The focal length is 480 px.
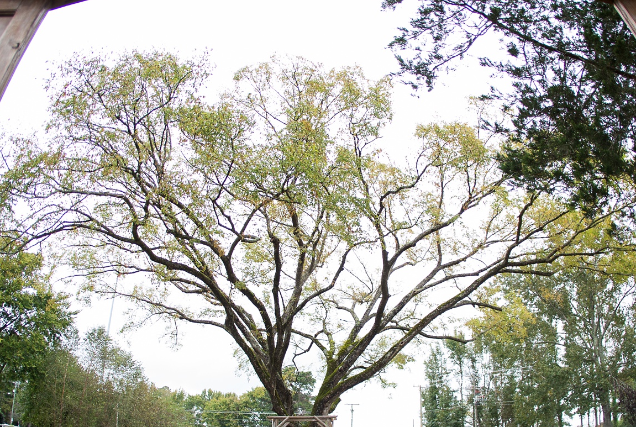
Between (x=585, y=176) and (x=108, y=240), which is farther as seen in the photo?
(x=108, y=240)

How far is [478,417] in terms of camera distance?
15.2 meters

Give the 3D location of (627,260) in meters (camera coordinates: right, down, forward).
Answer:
(7.91, 1.23, 12.01)

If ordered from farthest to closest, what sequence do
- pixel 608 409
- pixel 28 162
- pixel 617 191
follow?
pixel 608 409 → pixel 28 162 → pixel 617 191

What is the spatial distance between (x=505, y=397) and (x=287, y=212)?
31.0 feet

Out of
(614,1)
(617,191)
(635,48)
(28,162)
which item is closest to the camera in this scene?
(614,1)

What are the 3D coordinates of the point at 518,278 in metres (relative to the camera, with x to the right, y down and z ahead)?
(6.11, 2.02, 14.29)

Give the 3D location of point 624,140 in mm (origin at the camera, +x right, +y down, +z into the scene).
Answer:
(4028, -924, 6383)

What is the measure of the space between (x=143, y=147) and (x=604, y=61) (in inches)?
359

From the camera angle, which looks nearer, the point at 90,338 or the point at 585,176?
the point at 585,176

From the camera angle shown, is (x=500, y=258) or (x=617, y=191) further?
(x=500, y=258)

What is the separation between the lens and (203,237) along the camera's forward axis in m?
11.3

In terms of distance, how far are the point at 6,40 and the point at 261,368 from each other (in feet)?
34.8

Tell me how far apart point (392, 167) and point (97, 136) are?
713 cm

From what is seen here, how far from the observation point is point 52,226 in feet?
36.2

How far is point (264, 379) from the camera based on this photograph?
11.9 meters

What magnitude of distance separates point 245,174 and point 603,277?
9882 millimetres

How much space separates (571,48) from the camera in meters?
6.32

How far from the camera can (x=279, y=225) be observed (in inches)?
479

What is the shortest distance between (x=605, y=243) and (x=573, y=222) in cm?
95

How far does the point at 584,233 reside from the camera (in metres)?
12.3

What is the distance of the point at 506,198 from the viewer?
1253cm

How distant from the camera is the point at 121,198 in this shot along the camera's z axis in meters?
11.3
